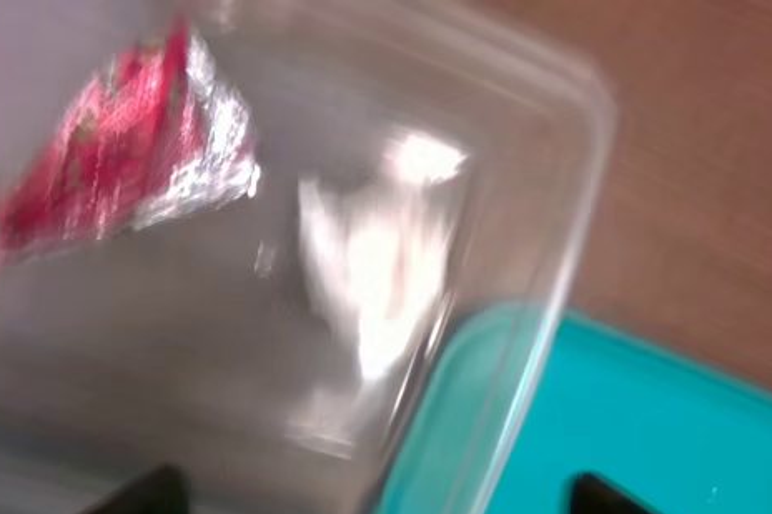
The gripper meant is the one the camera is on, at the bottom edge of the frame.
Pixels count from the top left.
[request] Say whether the teal tray at (767, 481) is less than 0.26 m from the pincer tips. (yes/no)
[reply] No
[request] Say the move that gets the fingers lined up with the red-and-silver wrapper at (147, 158).
[reply] 0.101 m left, 0.024 m up
[request] Project the fingertip-to-red-and-silver wrapper at (147, 158) vector onto the approach axis: how long is it?
[reply] 0.169 m
